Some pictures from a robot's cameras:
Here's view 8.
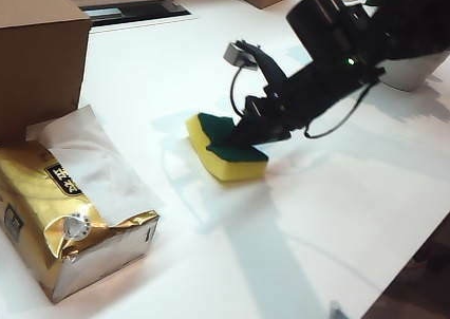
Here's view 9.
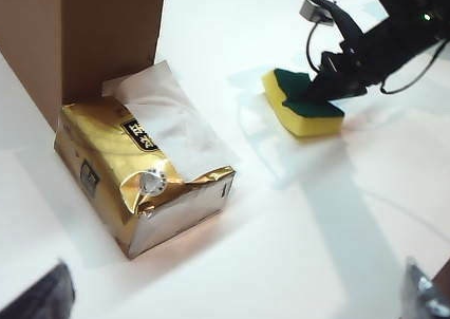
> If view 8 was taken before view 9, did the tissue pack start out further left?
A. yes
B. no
A
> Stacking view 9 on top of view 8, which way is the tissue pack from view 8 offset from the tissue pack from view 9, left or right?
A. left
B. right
A
